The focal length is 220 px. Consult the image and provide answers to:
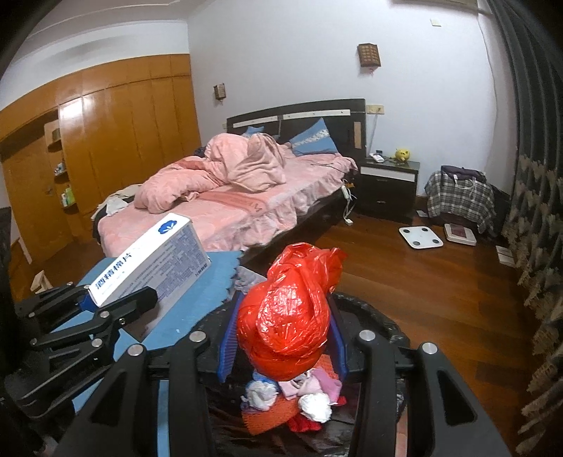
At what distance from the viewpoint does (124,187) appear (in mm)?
2495

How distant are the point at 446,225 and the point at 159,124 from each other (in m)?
3.890

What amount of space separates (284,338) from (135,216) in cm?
140.8

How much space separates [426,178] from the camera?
1.572m

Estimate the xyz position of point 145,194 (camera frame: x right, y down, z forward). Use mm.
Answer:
(-805, -269, 1076)

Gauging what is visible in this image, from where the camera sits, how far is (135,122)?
2309 millimetres

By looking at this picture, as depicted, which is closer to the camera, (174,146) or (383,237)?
(383,237)

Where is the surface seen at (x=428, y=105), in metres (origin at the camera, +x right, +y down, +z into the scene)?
(1.249, -1.147, 1.246)

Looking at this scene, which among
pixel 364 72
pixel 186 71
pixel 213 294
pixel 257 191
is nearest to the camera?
pixel 213 294

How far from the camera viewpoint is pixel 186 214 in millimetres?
1011

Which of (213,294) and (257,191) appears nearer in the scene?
(213,294)

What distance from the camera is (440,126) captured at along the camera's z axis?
4.171 feet

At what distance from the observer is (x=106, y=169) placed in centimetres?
218.0

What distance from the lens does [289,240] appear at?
1.226 metres

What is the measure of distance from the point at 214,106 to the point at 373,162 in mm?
2600

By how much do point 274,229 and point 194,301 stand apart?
72.8cm

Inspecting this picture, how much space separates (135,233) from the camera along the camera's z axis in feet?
2.854

